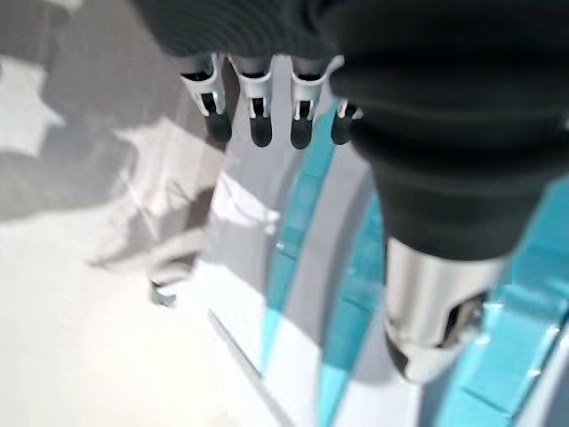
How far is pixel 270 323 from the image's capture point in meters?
0.303

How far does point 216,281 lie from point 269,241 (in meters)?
0.135

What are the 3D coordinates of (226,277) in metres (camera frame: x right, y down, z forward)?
(-0.079, 0.063, 0.398)

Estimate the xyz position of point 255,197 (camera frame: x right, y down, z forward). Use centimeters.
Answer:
(-3.3, -5.1, 36.7)

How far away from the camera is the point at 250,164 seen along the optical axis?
1.261ft

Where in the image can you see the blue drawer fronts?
(356,267)

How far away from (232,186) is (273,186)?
97mm

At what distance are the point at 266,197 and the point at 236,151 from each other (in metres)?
0.112

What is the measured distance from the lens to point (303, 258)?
0.928 ft

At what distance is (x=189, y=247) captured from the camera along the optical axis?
0.591 meters

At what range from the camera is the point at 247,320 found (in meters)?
0.351

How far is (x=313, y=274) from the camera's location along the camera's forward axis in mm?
275

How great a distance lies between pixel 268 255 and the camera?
33.3 centimetres

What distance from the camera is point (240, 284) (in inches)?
14.57
